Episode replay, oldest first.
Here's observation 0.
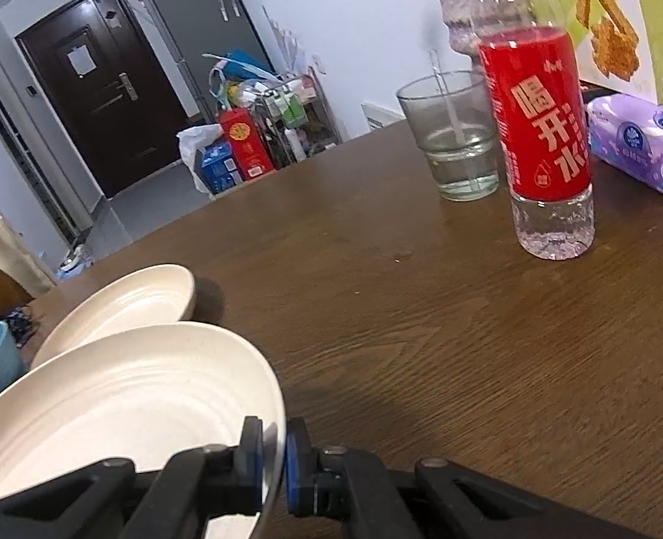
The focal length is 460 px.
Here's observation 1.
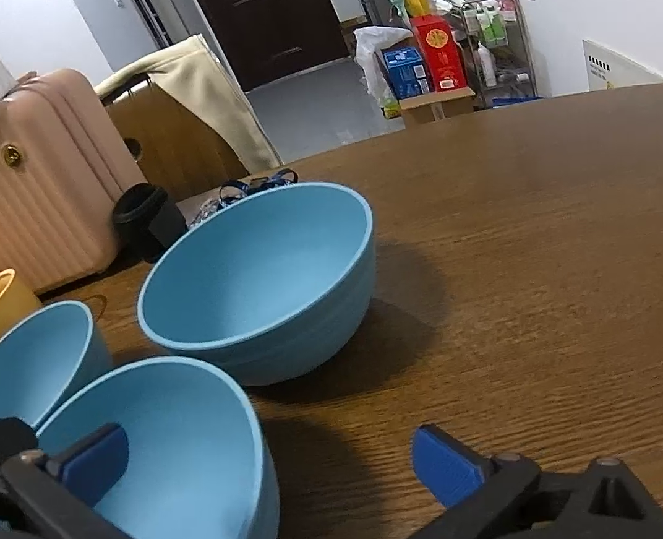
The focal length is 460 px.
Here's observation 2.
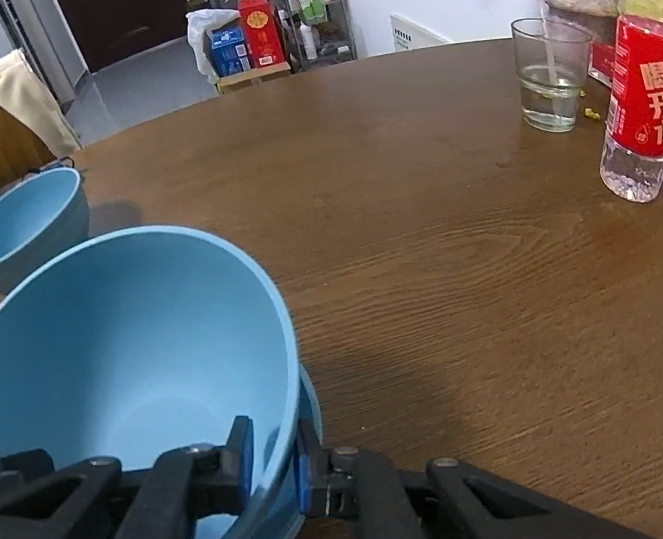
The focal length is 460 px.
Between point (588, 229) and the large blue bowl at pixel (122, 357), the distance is 35.2 centimetres.
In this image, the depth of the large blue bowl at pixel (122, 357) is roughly 19.1 centimetres.
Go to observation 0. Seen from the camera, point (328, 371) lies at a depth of 30.6 centimetres.
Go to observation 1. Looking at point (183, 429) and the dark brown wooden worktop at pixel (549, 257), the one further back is the dark brown wooden worktop at pixel (549, 257).
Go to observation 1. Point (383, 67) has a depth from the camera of 188.8 centimetres.
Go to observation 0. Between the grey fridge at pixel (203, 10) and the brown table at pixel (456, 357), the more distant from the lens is the grey fridge.
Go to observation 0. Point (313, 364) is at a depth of 31.7 centimetres.
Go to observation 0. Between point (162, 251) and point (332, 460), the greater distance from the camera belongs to point (162, 251).
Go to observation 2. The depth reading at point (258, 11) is 169.8 centimetres.
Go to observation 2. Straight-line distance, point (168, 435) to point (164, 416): 0.9 centimetres.
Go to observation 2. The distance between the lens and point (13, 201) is 41.6 centimetres.
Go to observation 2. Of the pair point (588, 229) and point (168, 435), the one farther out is point (588, 229).
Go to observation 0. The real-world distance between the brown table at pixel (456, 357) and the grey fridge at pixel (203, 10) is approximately 309.9 centimetres.
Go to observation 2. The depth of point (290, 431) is 11.2 centimetres.
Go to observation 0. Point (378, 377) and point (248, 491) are 20.4 centimetres apart.
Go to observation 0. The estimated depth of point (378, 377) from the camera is 28.6 centimetres.
